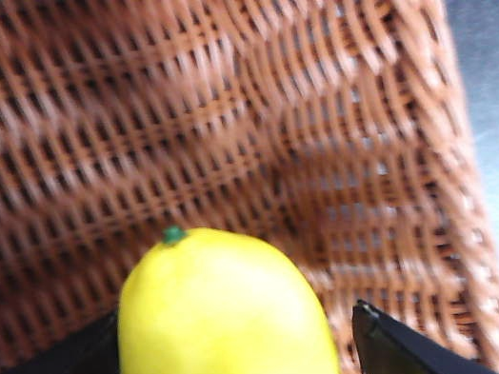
(1) Are my fingertips within 3 in of the glossy yellow lemon? (yes/no)
Solution: yes
